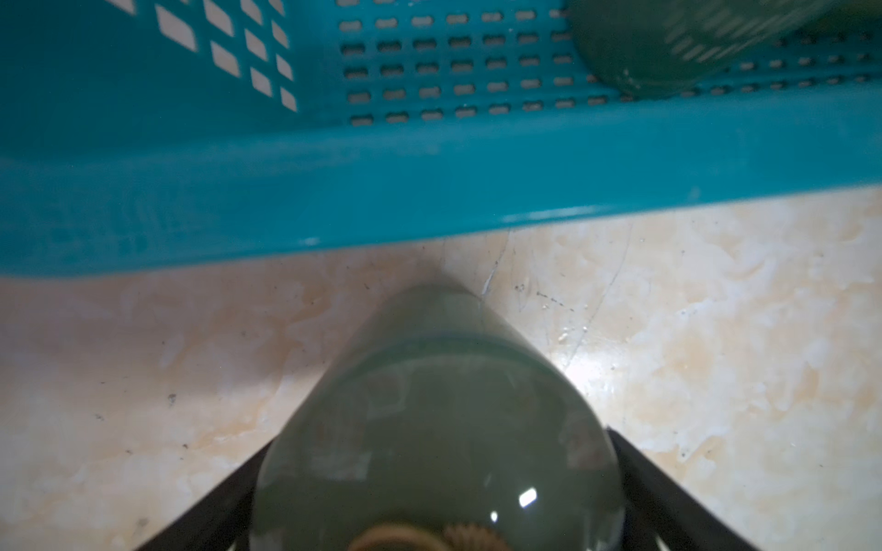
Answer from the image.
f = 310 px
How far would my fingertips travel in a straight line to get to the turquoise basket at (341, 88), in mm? 137 millimeters
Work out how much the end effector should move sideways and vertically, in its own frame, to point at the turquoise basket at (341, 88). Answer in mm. left: 44 millimeters, up: 94 millimeters
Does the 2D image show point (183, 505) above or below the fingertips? below
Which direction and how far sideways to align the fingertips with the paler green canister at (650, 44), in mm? right: 76 millimeters
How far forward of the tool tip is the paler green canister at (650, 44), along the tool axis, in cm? 7 centimeters
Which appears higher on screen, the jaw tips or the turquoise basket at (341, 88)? the turquoise basket at (341, 88)
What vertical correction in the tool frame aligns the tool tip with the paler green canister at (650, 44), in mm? up: 107 millimeters
